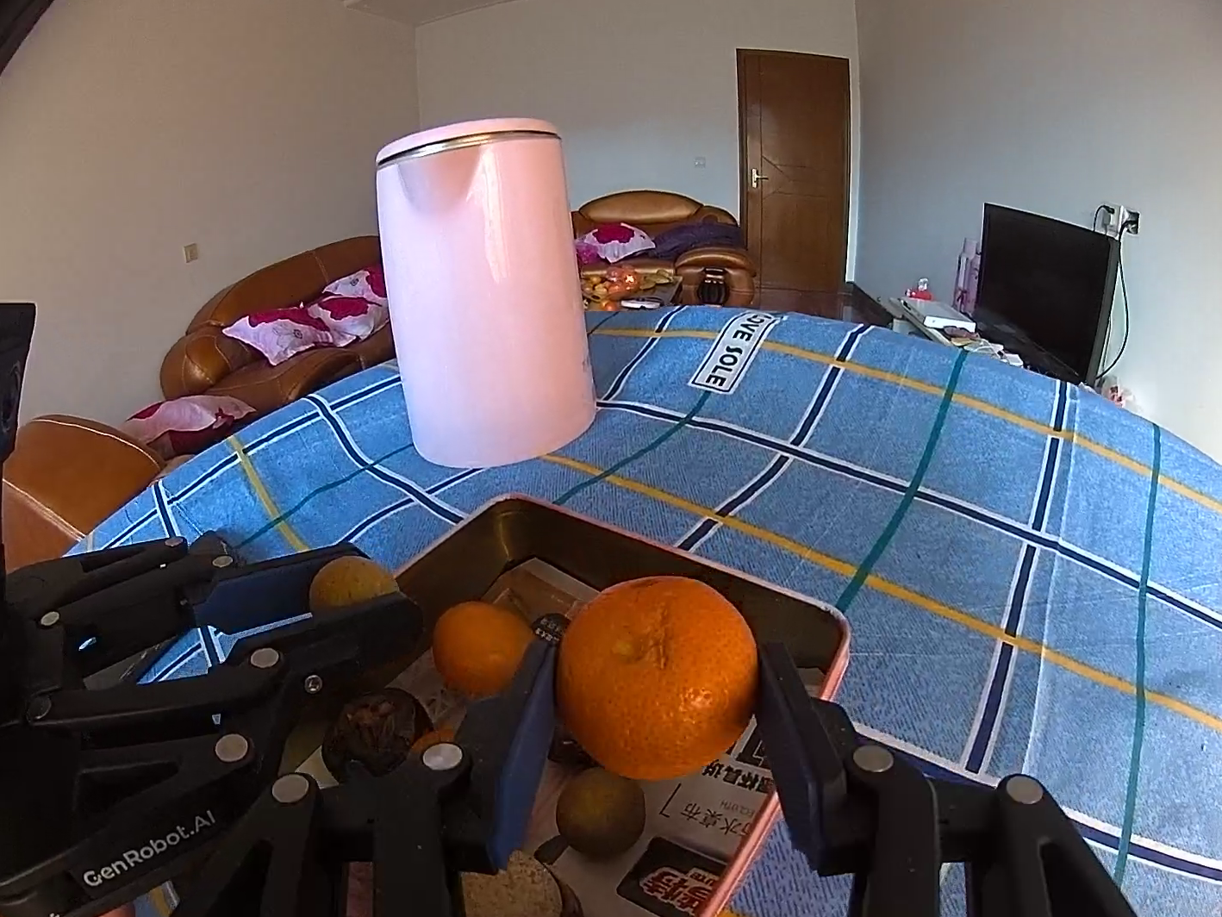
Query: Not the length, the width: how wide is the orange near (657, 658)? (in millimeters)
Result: Roughly 42 mm.
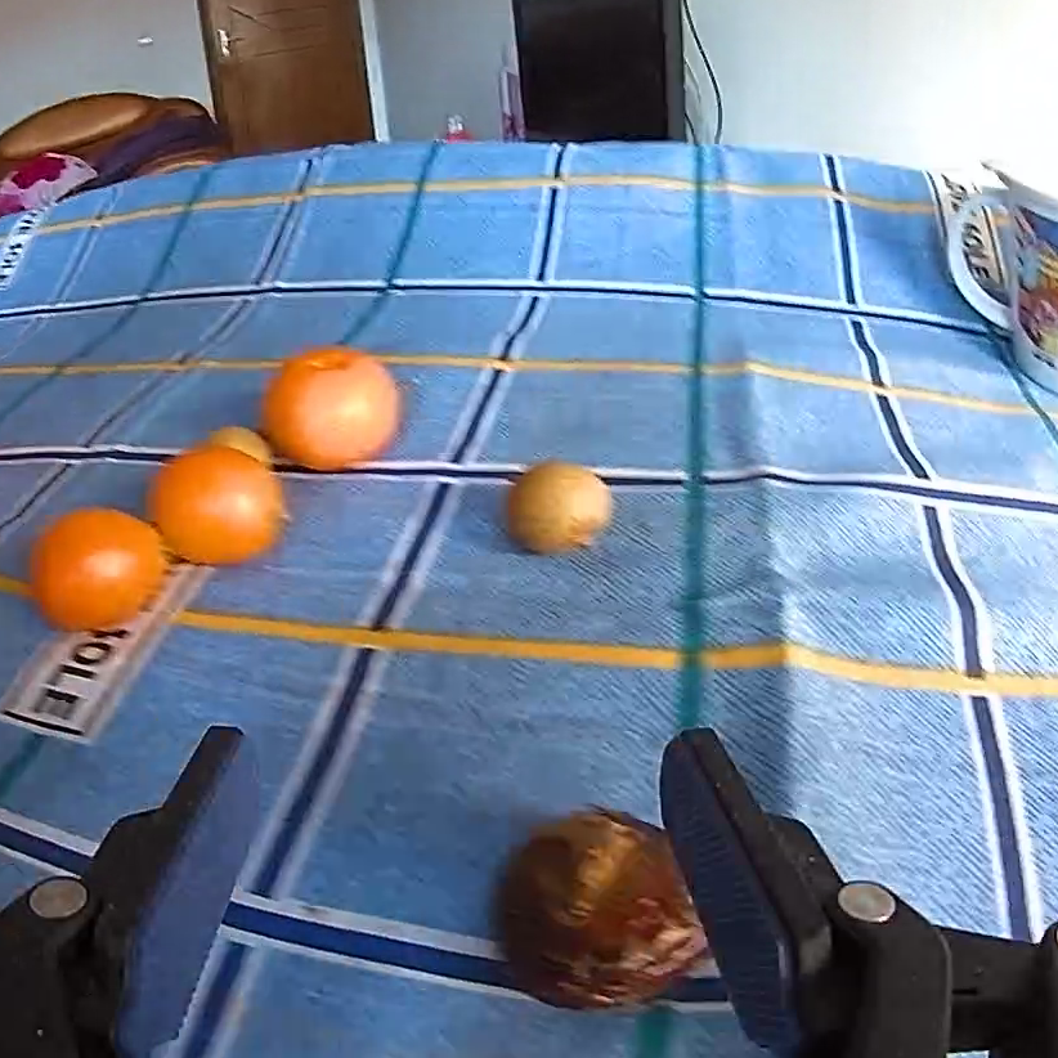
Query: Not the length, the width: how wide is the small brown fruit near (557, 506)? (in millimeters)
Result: Roughly 29 mm.
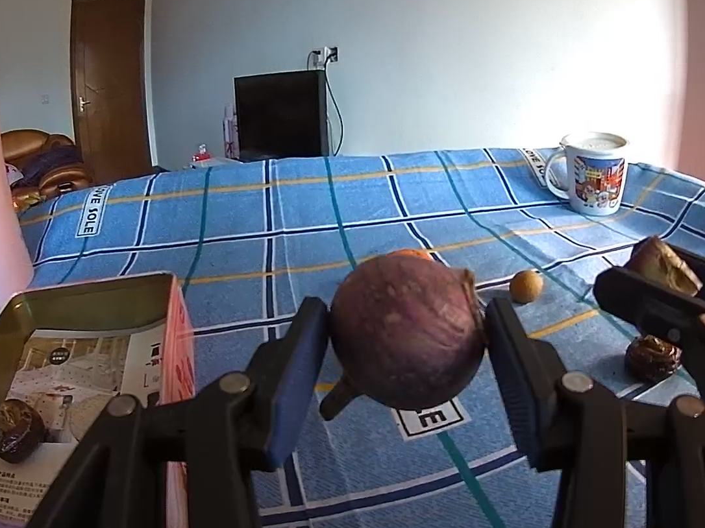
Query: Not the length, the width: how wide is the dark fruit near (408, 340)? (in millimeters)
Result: Roughly 43 mm.
